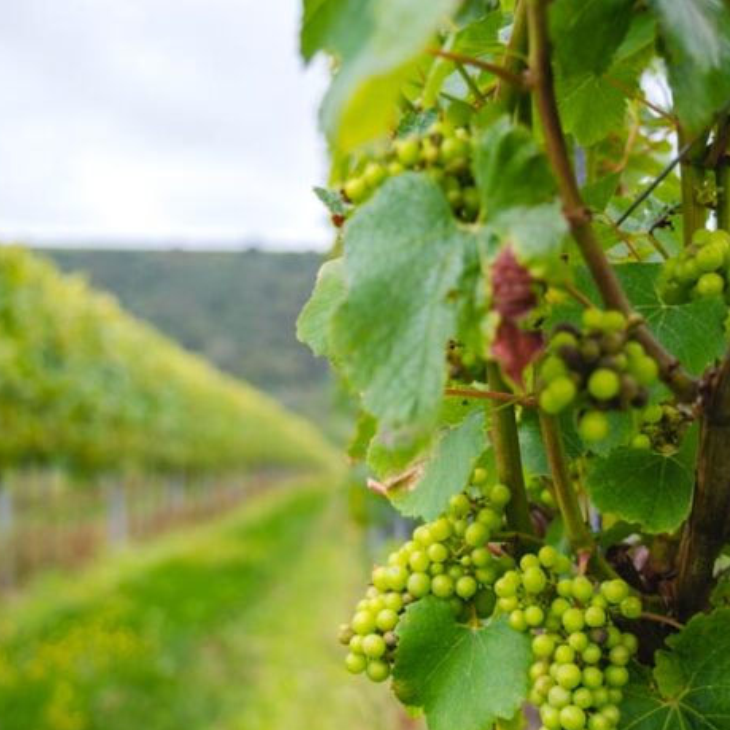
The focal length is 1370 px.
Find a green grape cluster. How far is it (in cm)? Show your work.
Position in the image: (522, 598)
Endpoints: (398, 547), (624, 684)
Span in pixels = √((624 − 398)² + (684 − 547)²) = 264 px
Actual span ≈ 13.6 cm
Depth = focal length × actual span ÷ span in pixels = 1370 × 13.6 ÷ 264 = 70.6 cm
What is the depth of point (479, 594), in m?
0.740
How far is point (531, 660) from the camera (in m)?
0.705
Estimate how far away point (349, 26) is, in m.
0.574
